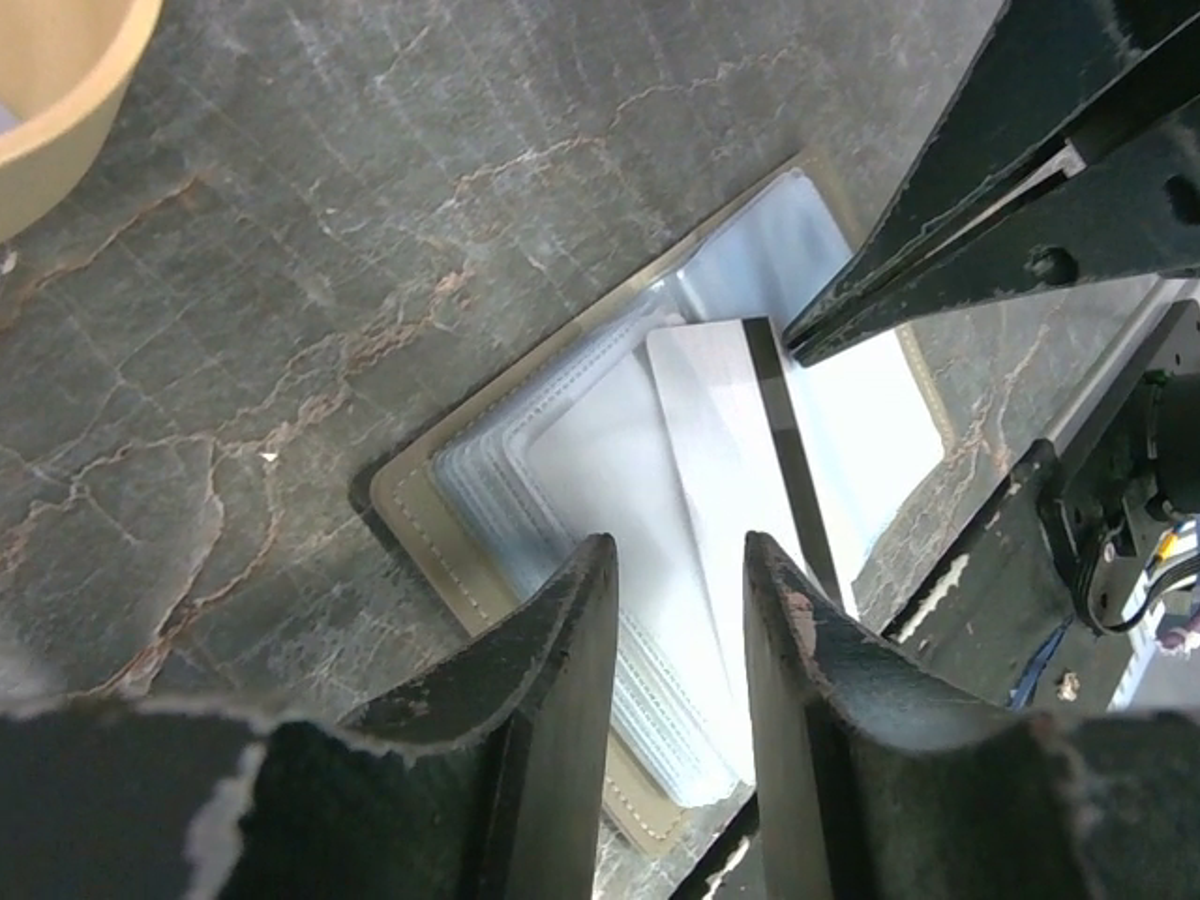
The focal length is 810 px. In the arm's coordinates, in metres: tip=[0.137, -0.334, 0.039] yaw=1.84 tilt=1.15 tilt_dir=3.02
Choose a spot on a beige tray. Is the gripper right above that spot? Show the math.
Beige tray: at (47, 51)
Where the gripper would land: (582, 554)
Gap right in the image ≈ -0.096 m
Gap up in the image ≈ 0.069 m
Image right, in the arm's axes = (cos(yaw), sin(yaw)) = (cos(1.84), sin(1.84)) = (-0.266, 0.964)
Image up, in the arm's axes = (-sin(yaw), cos(yaw)) = (-0.964, -0.266)
Move = gap right · image right + gap up · image up = -0.096 · (-0.266, 0.964) + 0.069 · (-0.964, -0.266) = (-0.041, -0.111) m
Target = tip + move = (0.137, -0.334) + (-0.041, -0.111) = (0.096, -0.445) m
Distance to move = √((-0.041)² + (-0.111)²) = 0.118 m
Lined up (within 0.02 m)? 0.118 ≥ 0.02, so no
